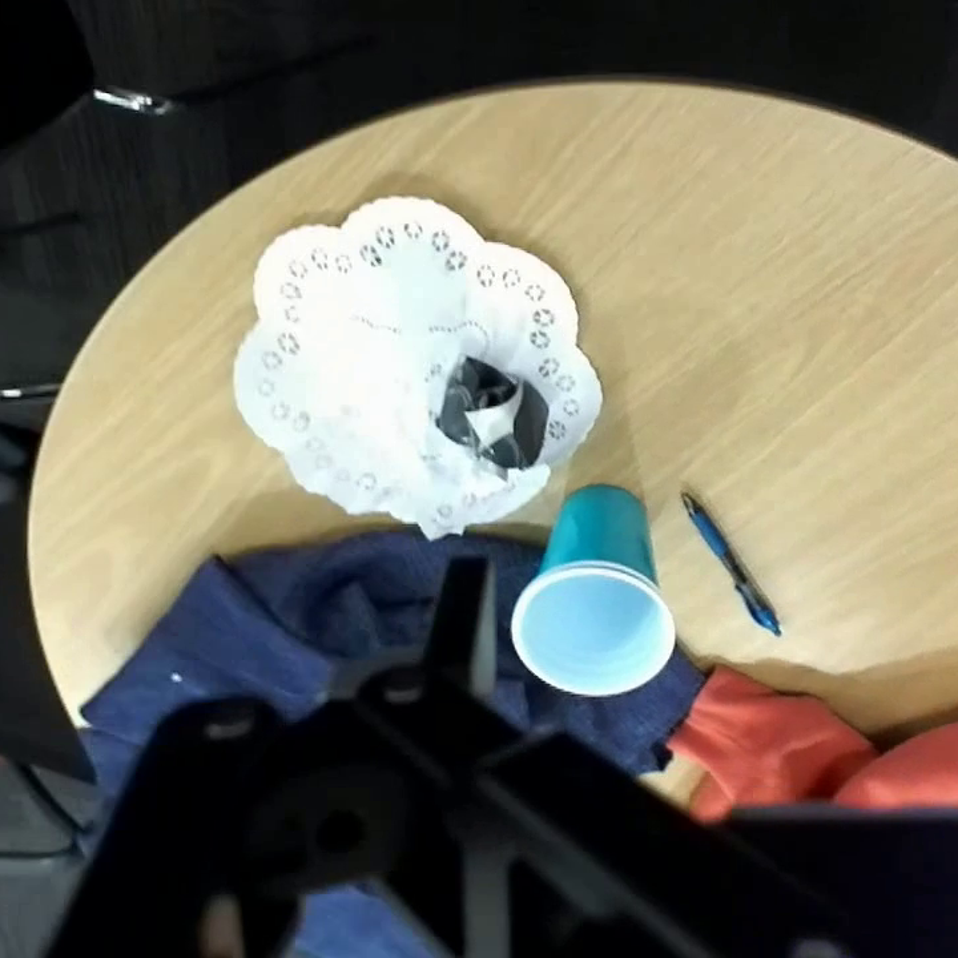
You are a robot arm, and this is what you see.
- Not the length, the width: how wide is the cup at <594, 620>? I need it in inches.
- 3.4 inches
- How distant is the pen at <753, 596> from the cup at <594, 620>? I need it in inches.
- 5.3 inches
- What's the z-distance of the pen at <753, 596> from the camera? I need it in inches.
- 27.7 inches
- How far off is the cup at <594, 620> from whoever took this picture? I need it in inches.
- 25.0 inches
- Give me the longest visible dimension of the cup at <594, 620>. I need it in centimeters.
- 12.7 centimeters
